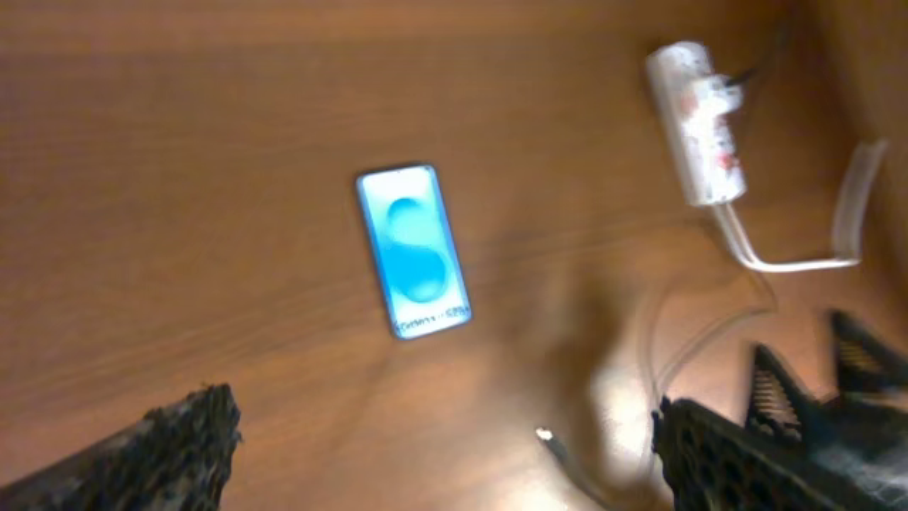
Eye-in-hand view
Prompt: I need the distance from the fingertips to the slim blue-screened smartphone. Roughly is fine.
Response: 352 mm

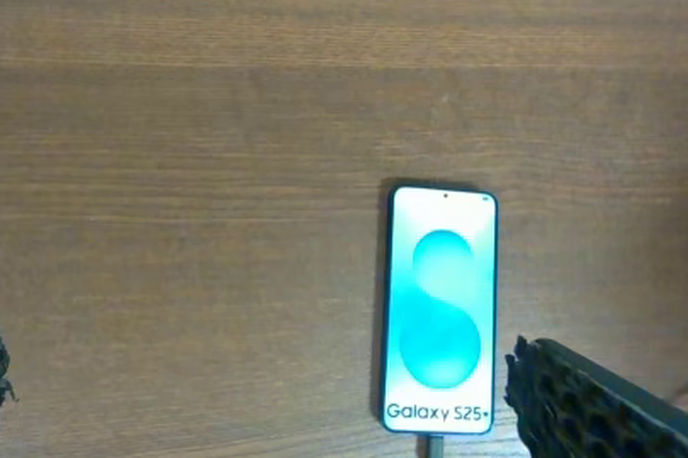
Prompt: I need the distance from the fingertips to the slim blue-screened smartphone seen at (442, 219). Roughly is fine.
Response: 300 mm

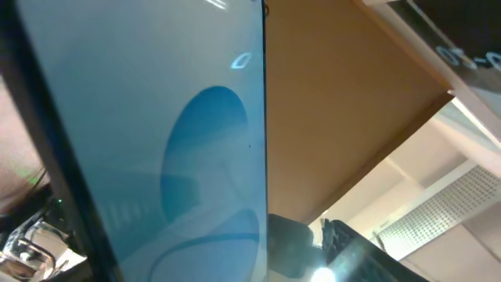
Prompt: I need the distance from the fingertips to the slim blue-screened smartphone seen at (135, 74). Roughly is fine.
Response: 66 mm

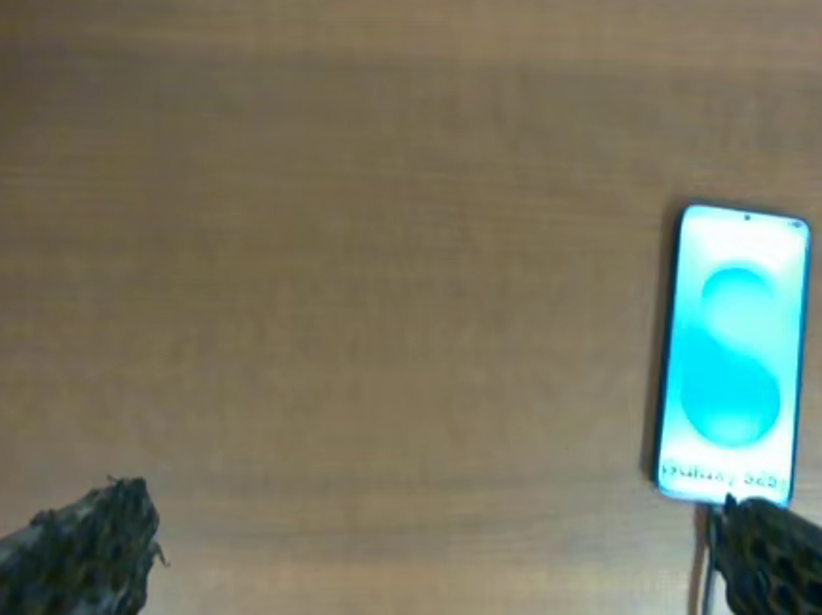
Prompt: I need the distance from the fingertips to the slim blue-screened smartphone. Roughly is fine.
Response: 294 mm

